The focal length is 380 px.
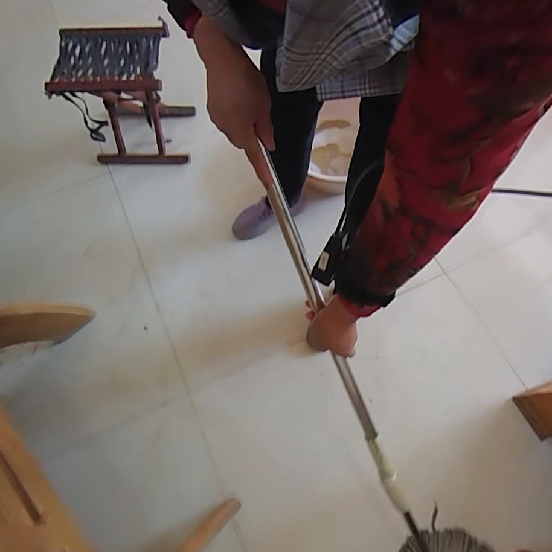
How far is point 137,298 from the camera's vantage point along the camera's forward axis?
1141 mm

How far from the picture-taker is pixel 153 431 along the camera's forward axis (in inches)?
38.09

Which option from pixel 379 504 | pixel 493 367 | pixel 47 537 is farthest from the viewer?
pixel 493 367

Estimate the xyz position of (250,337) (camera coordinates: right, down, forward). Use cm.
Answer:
(-7.4, 17.8, 108.6)

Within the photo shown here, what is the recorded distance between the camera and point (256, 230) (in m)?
1.164

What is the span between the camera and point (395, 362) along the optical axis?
1041mm

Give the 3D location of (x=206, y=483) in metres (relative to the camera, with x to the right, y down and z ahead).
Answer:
(-0.172, 0.512, 0.935)

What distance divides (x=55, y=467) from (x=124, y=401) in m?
0.208

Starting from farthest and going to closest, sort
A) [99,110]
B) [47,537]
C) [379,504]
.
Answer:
[99,110] → [379,504] → [47,537]

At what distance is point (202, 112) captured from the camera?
4.627 ft

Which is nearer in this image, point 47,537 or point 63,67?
point 47,537

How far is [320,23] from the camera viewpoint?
0.219m

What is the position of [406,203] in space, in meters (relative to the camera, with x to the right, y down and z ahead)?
(0.119, -0.066, 0.343)

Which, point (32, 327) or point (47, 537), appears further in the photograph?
point (32, 327)

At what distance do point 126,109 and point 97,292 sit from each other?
2.204 ft

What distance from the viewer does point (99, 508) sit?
86.8 centimetres

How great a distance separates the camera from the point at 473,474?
92.5cm

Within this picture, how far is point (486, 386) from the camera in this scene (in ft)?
3.260

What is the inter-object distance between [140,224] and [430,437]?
3.494ft

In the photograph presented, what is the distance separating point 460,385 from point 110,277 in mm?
1048

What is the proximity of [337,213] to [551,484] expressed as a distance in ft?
2.964

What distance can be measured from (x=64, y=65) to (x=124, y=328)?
78.4cm
